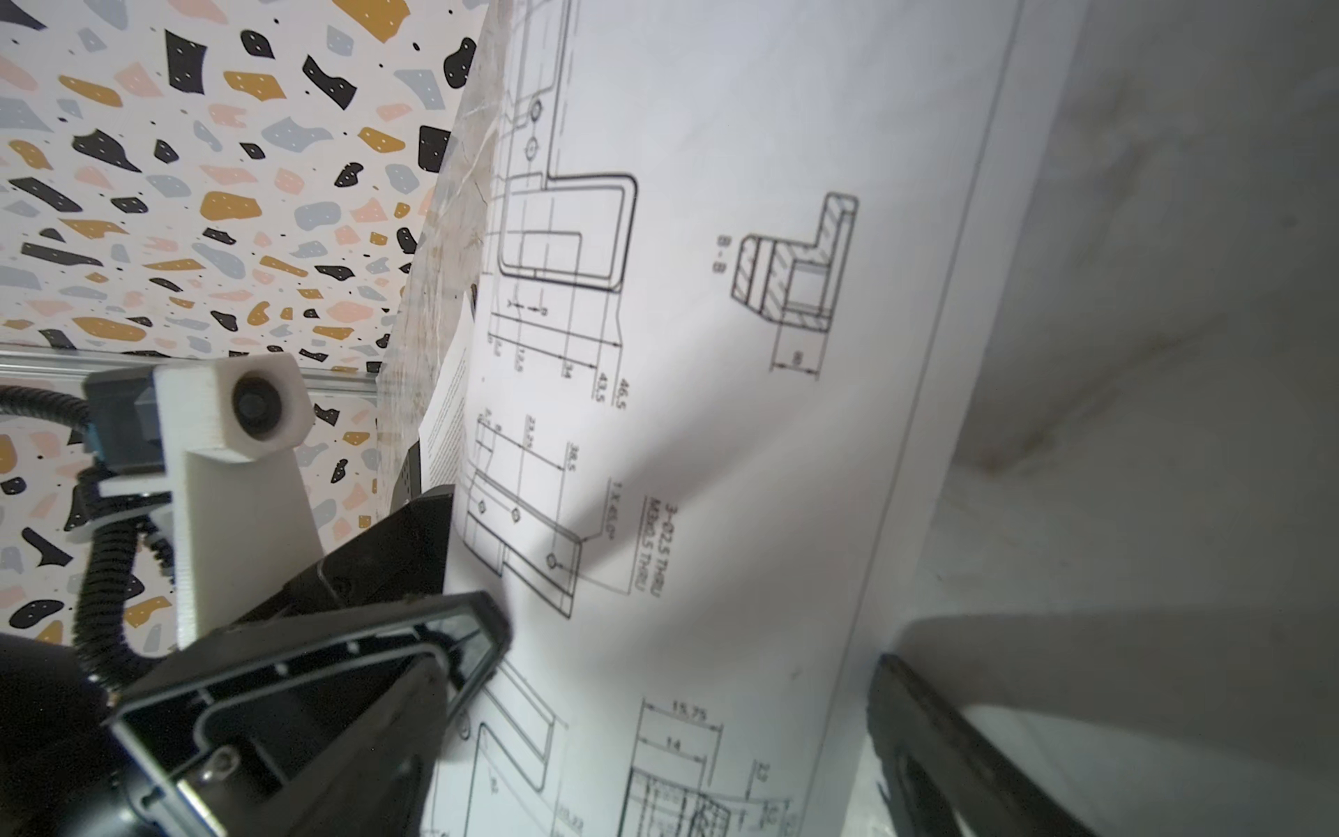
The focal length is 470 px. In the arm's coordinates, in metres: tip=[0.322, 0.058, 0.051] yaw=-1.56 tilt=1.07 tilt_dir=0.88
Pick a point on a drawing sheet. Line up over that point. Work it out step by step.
Drawing sheet: pixel (764, 169)
Going straight down, the gripper lands at: (782, 640)
Error right in the image ~ 0.030 m, after correcting for the viewing angle (in raw pixels, the point is left of the landing spot)
Error up in the image ~ 0.089 m
Image right, in the arm's axes = (cos(yaw), sin(yaw)) = (cos(-1.56), sin(-1.56)) = (0.011, -1.000)
Image up, in the arm's axes = (-sin(yaw), cos(yaw)) = (1.000, 0.011)
Move = error right * image right + error up * image up = 0.030 * (0.011, -1.000) + 0.089 * (1.000, 0.011) = (0.089, -0.029) m
Target = tip + move = (0.322, 0.058) + (0.089, -0.029) = (0.411, 0.029) m
Length of the move = sqrt(0.089**2 + (-0.029)**2) = 0.094 m
Lined up before the move (within 0.02 m)? 0.094 >= 0.02, so no
